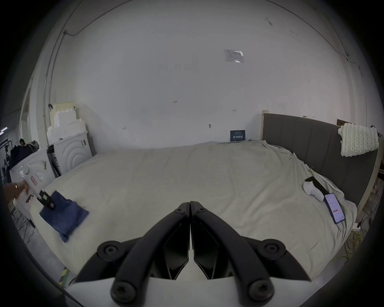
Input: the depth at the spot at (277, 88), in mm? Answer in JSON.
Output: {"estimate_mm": 949}
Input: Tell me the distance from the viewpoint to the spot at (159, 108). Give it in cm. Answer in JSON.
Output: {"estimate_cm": 109.5}
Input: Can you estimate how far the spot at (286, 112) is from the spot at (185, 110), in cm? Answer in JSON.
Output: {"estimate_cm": 124.4}
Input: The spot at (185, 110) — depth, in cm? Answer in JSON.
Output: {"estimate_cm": 110.2}
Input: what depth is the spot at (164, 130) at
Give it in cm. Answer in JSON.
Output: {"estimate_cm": 117.1}
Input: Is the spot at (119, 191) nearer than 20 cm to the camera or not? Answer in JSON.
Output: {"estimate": false}
